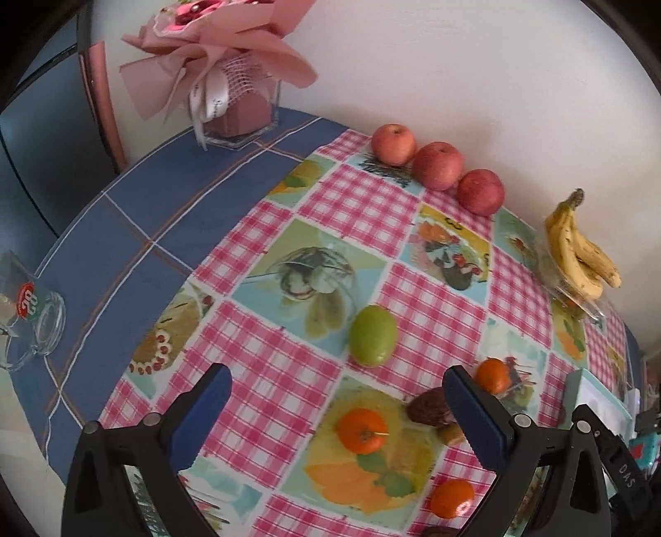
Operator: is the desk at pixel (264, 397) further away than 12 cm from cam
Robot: Yes.
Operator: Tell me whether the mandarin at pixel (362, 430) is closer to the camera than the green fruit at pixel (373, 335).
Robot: Yes.
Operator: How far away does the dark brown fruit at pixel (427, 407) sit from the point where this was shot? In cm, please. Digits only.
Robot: 17.5
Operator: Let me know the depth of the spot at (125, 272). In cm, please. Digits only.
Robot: 21.1
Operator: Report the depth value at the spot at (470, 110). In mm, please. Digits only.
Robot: 285
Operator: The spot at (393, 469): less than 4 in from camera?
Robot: No.
